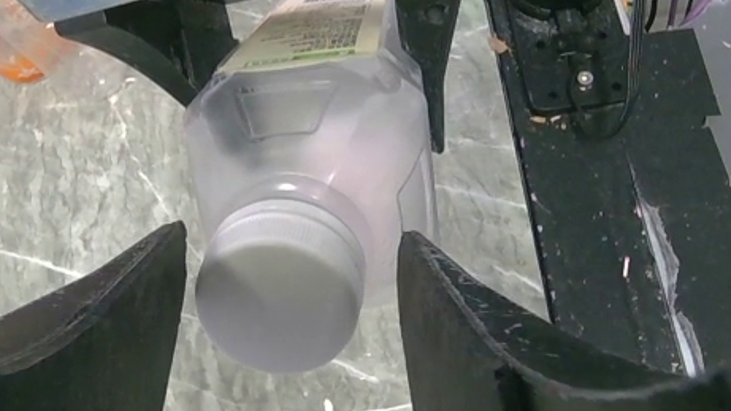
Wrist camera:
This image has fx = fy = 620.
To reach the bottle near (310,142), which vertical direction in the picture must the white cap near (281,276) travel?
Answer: up
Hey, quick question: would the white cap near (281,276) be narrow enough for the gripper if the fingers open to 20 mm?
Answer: no
